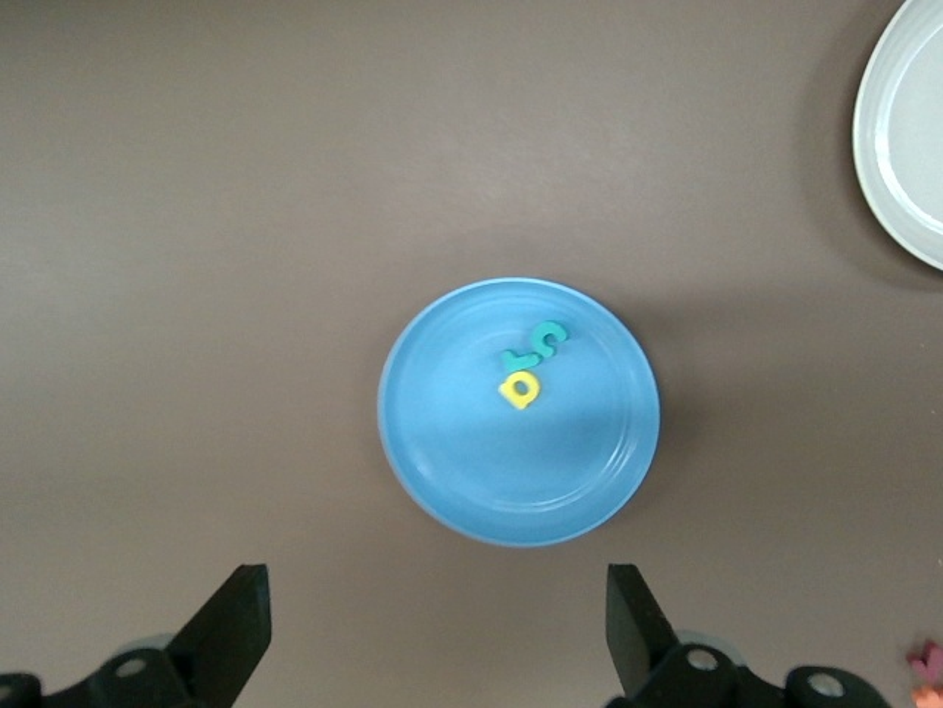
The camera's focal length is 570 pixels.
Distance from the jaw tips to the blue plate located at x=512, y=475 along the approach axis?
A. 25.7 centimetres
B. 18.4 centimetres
A.
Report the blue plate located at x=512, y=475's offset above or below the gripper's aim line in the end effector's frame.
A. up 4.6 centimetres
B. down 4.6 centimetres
B.
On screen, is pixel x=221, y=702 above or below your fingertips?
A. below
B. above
A.
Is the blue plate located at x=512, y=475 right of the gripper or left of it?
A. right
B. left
A.
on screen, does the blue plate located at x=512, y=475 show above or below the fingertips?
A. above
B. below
A.
